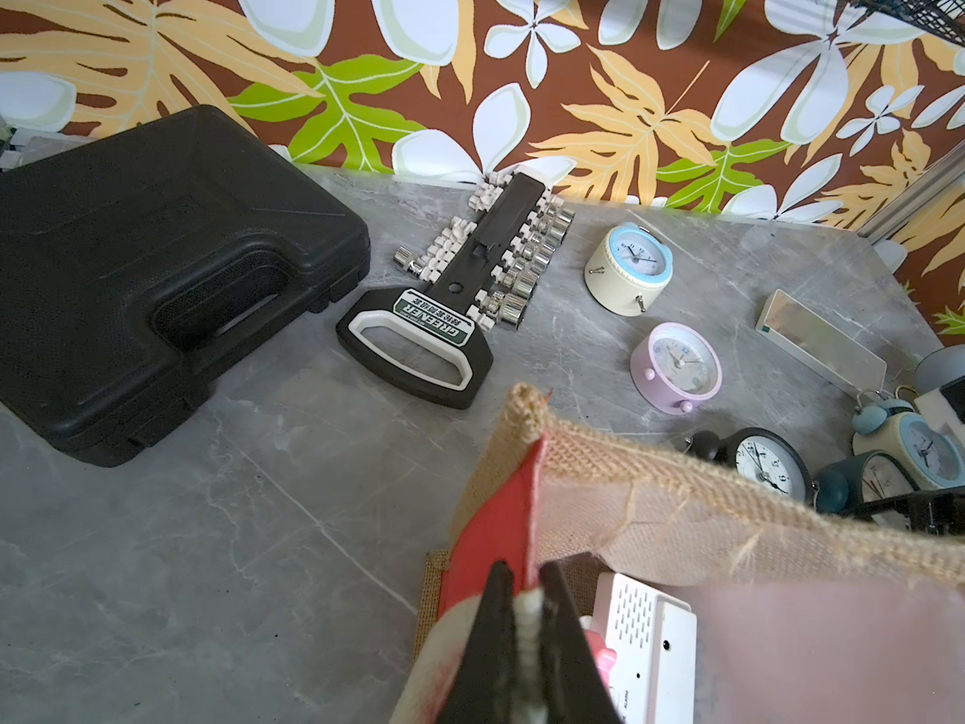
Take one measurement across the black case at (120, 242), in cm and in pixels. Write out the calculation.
Physical size ~ 18.7 cm
Endpoints: (52, 156), (222, 373)
Size in pixels = sqrt((222 - 52)**2 + (373 - 156)**2) = 276 px
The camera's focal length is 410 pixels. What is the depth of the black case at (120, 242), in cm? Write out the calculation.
Depth = focal length * physical size / size in pixels = 410 * 18.7 / 276 = 27.8 cm
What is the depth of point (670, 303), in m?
0.493
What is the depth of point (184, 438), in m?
0.282
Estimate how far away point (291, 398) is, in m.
0.315
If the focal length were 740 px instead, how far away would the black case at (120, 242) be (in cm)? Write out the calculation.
Depth = focal length * physical size / size in pixels = 740 * 18.7 / 276 = 50.1 cm
